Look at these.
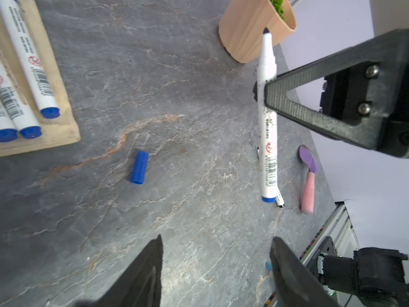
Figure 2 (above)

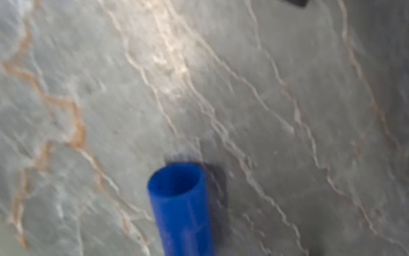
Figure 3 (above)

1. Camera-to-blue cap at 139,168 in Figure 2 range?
7.9 inches
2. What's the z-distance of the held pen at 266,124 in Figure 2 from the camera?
5.1 inches
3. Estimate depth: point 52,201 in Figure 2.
6.3 inches
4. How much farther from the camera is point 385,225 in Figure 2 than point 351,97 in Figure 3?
18.2 inches
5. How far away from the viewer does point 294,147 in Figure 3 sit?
2.9 inches
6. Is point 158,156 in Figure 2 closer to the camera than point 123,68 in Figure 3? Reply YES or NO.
NO
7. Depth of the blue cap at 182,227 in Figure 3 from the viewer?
3.1 inches
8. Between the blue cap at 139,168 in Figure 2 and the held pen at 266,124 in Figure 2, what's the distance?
5.7 inches
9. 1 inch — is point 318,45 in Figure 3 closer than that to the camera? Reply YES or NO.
NO
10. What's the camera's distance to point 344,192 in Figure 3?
3.0 inches
